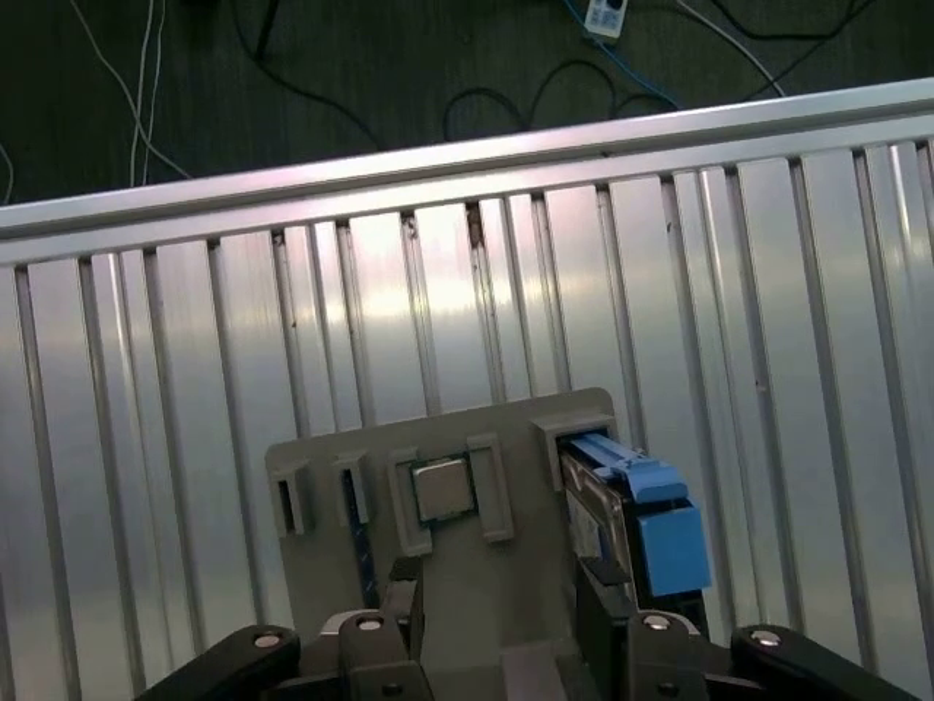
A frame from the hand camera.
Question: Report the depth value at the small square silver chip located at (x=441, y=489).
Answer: About 13.0 in.

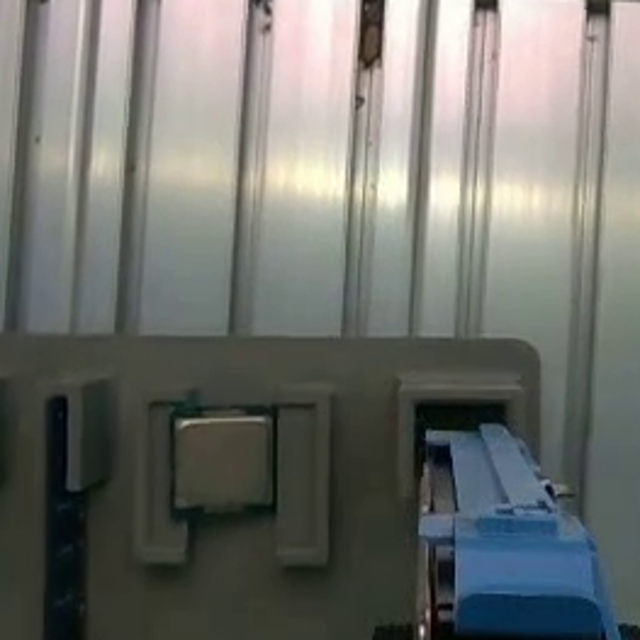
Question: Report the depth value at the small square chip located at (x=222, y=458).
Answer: About 12.6 in.

